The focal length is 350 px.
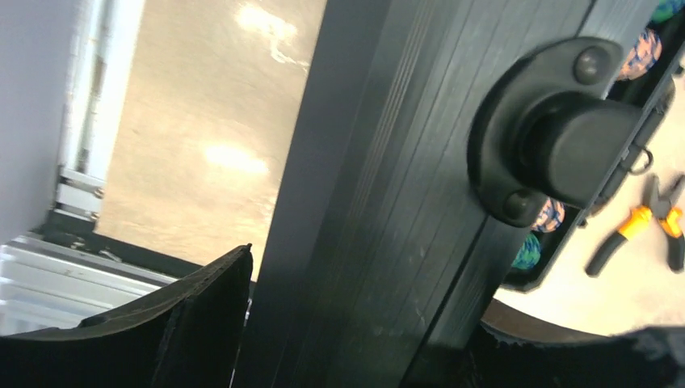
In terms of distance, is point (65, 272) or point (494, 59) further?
point (65, 272)

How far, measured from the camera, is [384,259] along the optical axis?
6.4 cm

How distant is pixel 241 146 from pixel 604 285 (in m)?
0.459

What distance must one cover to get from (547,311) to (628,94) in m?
0.274

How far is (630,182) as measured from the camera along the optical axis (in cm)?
37.2

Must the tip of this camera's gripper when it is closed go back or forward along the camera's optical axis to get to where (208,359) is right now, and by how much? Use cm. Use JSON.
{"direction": "back", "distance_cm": 5.1}

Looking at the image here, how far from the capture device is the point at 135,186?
327 millimetres

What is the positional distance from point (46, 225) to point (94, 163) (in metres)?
0.091

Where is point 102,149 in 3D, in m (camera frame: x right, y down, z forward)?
(-0.235, -0.045, 0.329)

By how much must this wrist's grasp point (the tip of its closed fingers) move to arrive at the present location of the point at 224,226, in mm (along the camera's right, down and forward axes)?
(-117, 6, 203)

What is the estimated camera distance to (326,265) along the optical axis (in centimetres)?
6.4

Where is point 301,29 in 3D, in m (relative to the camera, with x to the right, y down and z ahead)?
(-0.038, -0.139, 0.288)

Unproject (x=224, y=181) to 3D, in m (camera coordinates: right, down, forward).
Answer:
(-0.119, -0.015, 0.333)

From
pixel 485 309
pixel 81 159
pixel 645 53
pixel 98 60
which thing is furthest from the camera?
pixel 81 159

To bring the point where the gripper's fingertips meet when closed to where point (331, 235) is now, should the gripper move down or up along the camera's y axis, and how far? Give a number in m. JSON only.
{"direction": "up", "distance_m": 0.017}

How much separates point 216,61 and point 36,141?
0.602 feet

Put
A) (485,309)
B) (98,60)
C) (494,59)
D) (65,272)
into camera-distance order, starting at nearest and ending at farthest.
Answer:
(494,59) → (485,309) → (98,60) → (65,272)

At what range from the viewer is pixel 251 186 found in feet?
1.108

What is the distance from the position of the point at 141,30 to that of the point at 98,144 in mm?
121

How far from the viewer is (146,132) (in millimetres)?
309

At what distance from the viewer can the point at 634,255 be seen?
16.25 inches

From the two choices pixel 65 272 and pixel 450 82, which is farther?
pixel 65 272

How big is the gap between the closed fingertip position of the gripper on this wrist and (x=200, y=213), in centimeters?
24.0

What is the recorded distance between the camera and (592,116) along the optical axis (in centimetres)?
5.3

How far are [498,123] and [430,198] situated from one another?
0.65 inches

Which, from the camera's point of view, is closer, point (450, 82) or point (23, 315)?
point (450, 82)

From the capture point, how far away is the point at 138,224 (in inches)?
13.48
